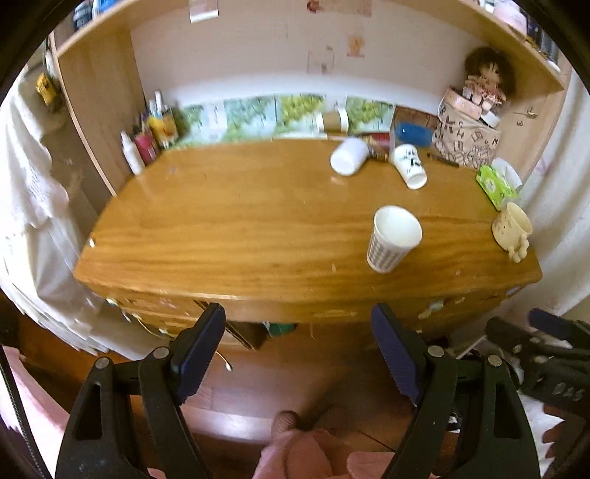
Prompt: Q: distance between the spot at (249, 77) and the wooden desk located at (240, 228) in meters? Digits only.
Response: 0.446

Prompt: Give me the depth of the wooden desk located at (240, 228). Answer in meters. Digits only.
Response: 0.382

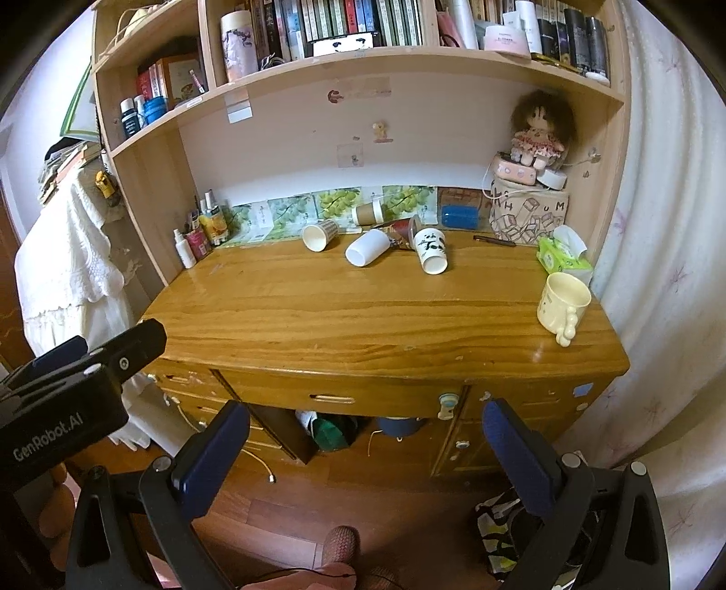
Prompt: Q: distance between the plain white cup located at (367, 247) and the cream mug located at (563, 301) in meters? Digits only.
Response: 0.399

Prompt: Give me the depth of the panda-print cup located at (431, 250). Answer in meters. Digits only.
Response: 0.539

